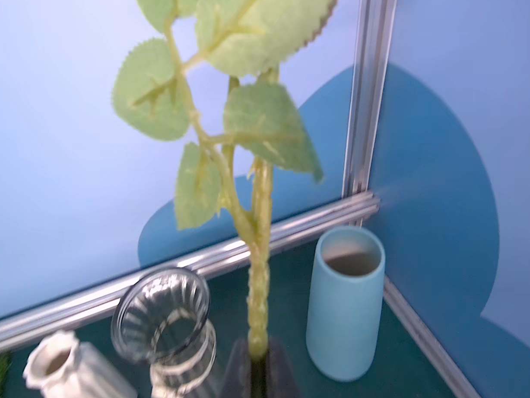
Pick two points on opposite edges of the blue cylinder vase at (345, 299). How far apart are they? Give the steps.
Real size ≈ 20.8 cm
Endpoints: (337, 380), (354, 226)
Size in pixels = √((354 − 337)² + (380 − 226)²) = 155 px
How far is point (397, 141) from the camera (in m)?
0.42
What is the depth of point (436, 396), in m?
0.40
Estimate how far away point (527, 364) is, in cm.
32.2
